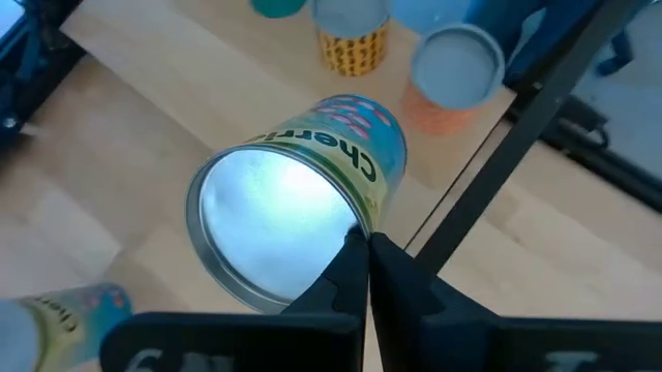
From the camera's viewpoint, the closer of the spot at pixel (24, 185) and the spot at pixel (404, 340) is the spot at pixel (404, 340).
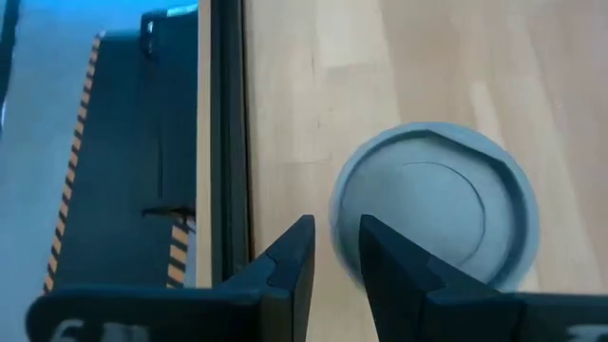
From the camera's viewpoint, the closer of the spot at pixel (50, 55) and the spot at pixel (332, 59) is the spot at pixel (332, 59).
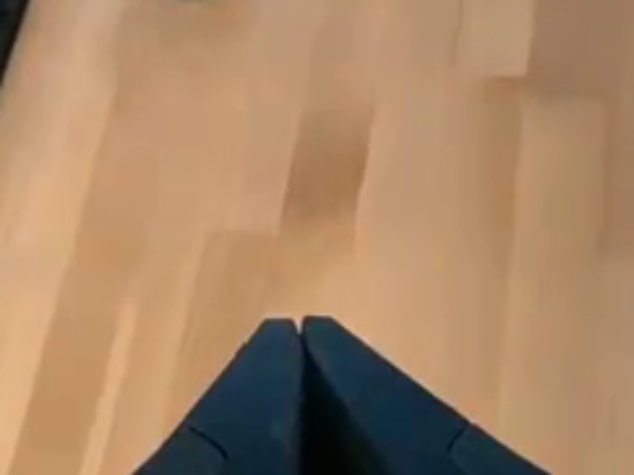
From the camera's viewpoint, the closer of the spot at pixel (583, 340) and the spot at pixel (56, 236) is the spot at pixel (583, 340).
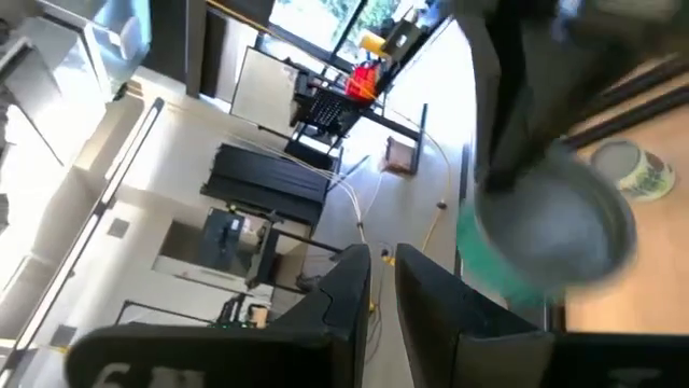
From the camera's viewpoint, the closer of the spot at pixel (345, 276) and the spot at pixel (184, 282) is the spot at pixel (345, 276).
